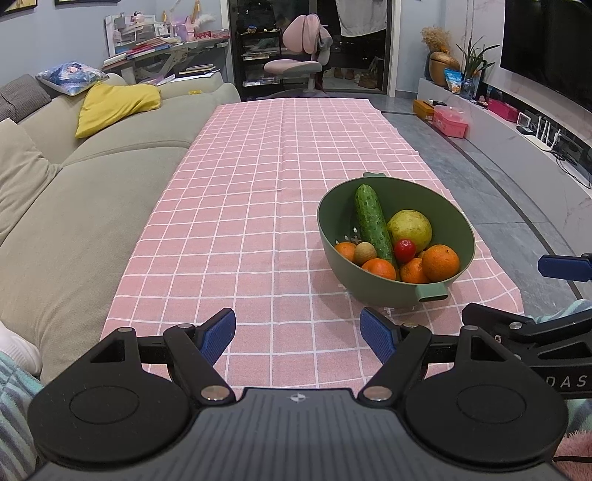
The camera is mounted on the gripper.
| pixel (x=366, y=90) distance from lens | 9.2 feet |
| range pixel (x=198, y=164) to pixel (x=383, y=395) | 2.1 feet |
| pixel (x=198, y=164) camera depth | 2.0 feet |
